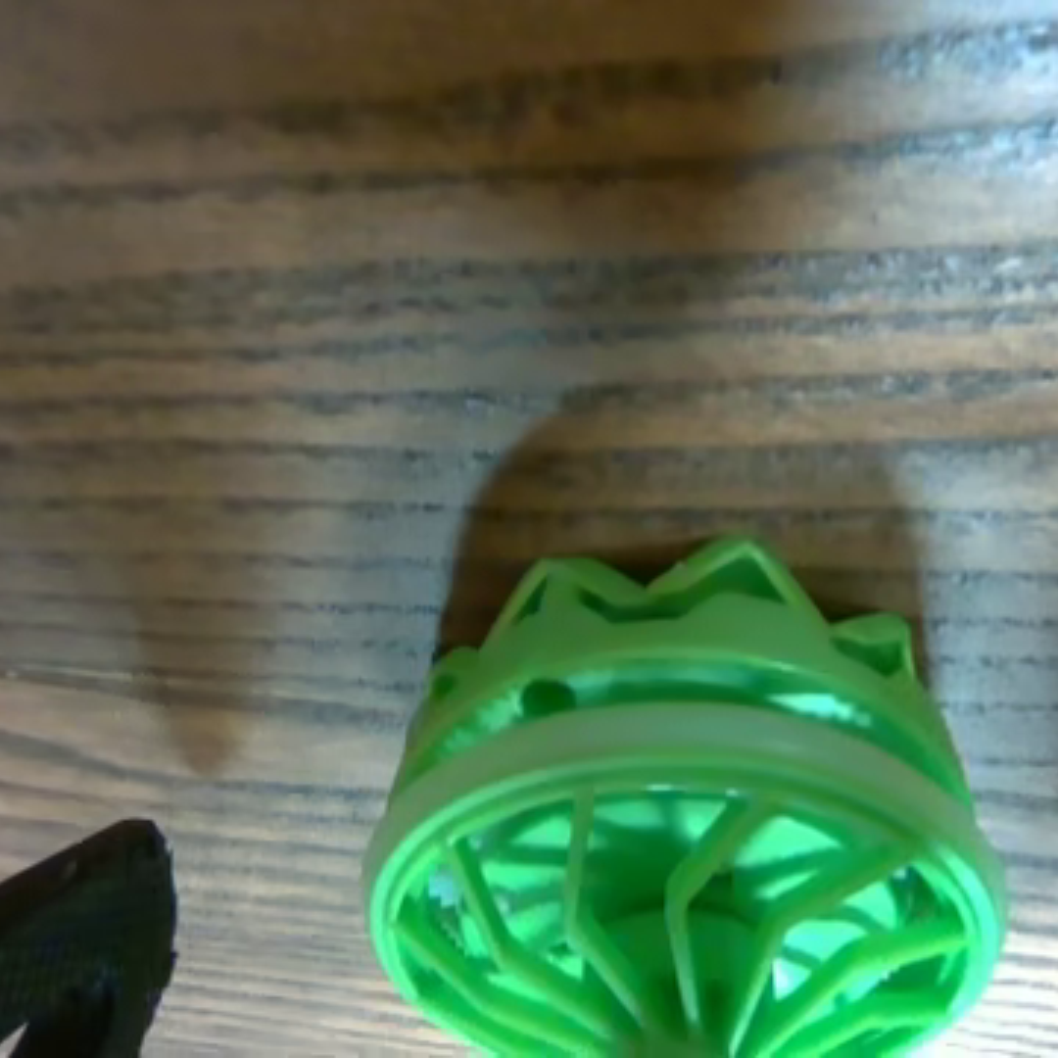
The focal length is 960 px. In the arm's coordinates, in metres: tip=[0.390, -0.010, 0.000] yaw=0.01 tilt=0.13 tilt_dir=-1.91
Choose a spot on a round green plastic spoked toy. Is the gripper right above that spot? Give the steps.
Round green plastic spoked toy: at (683, 865)
Spot straight below the gripper: (637, 801)
Offset right in the image ≈ 0.004 m
Offset up in the image ≈ 0.023 m (measured in the arm's xy plane; from this camera angle, the point appears below the landing spot)
Image right, in the arm's axes = (cos(yaw), sin(yaw)) = (cos(0.01), sin(0.01)) = (1.000, 0.010)
Image up, in the arm's axes = (-sin(yaw), cos(yaw)) = (-0.010, 1.000)
Move = offset right · image right + offset up · image up = 0.004 · (1.000, 0.010) + 0.023 · (-0.010, 1.000) = (0.004, 0.023) m
Goal = tip + move = (0.390, -0.010) + (0.004, 0.023) = (0.394, 0.013) m
Distance to move = √(0.004² + 0.023²) = 0.023 m
Lined up (within 0.02 m)? 0.023 ≥ 0.02, so no
